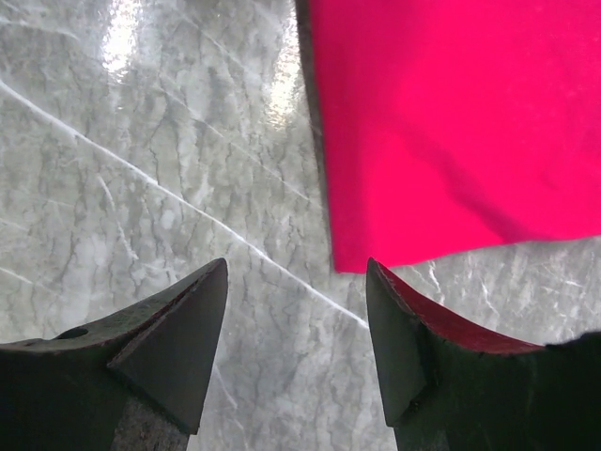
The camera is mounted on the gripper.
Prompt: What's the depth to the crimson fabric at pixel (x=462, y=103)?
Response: 20.4 cm

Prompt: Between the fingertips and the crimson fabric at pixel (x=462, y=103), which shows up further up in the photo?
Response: the crimson fabric at pixel (x=462, y=103)

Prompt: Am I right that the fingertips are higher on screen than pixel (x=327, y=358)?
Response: yes

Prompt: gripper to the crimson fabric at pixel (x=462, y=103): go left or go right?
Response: right

